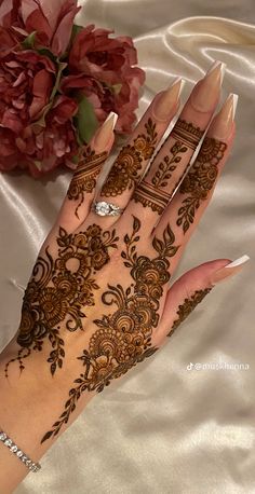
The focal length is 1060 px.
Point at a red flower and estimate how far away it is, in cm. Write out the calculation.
Position in the image: (106, 74)
Endpoints: (84, 28), (131, 131)
Size in the image = √((131 − 84)² + (131 − 28)²) = 113 px
Actual size ≈ 7.3 cm
Depth = focal length × actual size / size in the image = 1060 × 7.3 / 113 = 68.5 cm
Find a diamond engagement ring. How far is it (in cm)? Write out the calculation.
Position in the image: (106, 208)
Endpoints: (92, 206), (122, 211)
Size in the image = √((122 − 92)² + (211 − 206)²) = 30 px
Actual size ≈ 1.7 cm
Depth = focal length × actual size / size in the image = 1060 × 1.7 / 30 = 60.1 cm
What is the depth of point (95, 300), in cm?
58.9
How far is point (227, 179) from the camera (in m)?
0.755
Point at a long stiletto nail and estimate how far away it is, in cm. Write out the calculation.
Position in the image: (209, 88)
Endpoints: (197, 110), (222, 63)
Size in the image = √((222 − 197)² + (110 − 63)²) = 53 px
Actual size ≈ 3.0 cm
Depth = focal length × actual size / size in the image = 1060 × 3.0 / 53 = 60.0 cm
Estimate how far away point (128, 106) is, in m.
0.715
